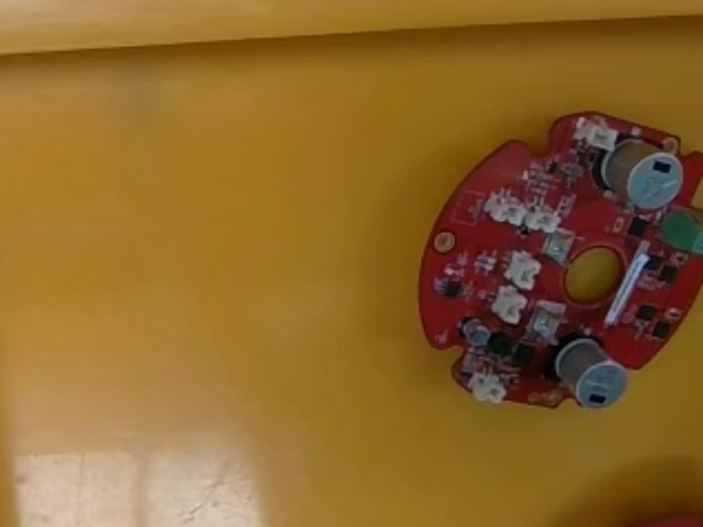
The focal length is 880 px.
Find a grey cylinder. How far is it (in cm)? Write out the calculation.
Location: (644, 176)
Endpoints: (606, 157), (678, 193)
Span in the image = √((678 − 606)² + (193 − 157)²) = 80 px
Actual span ≈ 2.1 cm
Depth = focal length × actual span ÷ span in the image = 880 × 2.1 ÷ 80 = 23.1 cm
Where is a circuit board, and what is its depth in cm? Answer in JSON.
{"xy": [495, 269], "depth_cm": 25.0}
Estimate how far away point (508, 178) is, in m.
0.24
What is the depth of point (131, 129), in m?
0.25
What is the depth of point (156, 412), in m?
0.28
